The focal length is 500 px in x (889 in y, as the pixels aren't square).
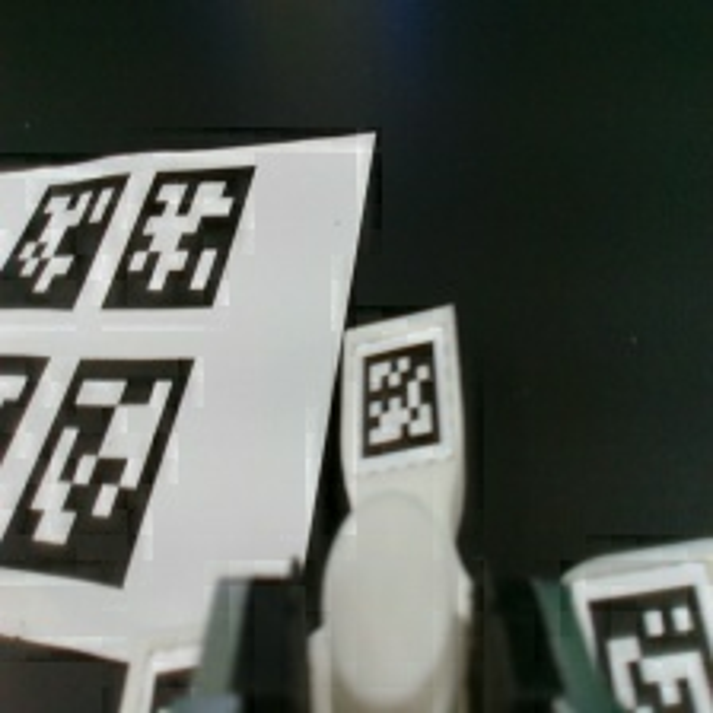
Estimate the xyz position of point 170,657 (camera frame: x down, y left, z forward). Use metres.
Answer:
(0.039, 0.043, 0.115)

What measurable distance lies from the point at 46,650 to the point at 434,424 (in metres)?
0.110

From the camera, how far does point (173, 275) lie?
0.633 feet

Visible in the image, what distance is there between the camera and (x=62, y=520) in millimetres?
154

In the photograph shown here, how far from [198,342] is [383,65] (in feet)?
0.358

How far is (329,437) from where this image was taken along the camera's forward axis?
14.6 cm

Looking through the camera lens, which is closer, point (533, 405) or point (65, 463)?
point (533, 405)

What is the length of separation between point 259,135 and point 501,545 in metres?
0.150

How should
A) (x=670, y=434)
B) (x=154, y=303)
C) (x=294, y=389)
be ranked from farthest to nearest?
(x=154, y=303) → (x=294, y=389) → (x=670, y=434)

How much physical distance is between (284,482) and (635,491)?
0.090 meters

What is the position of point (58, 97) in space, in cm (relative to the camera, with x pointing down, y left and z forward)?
(-8.0, 16.9, 28.1)

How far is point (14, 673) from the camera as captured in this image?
135 millimetres

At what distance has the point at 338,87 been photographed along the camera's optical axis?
225 millimetres

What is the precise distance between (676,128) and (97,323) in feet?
0.687

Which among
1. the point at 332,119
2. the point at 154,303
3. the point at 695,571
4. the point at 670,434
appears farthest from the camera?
the point at 332,119

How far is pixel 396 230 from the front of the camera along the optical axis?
177 millimetres

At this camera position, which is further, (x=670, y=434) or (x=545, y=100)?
(x=545, y=100)

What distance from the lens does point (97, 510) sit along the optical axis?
15.2 cm

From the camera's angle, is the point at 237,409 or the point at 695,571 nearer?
the point at 695,571

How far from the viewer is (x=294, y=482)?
142mm

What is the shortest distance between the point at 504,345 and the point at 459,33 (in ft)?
0.356

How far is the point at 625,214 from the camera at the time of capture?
15.8 centimetres

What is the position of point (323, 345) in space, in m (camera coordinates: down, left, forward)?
(-0.001, 0.012, 0.161)
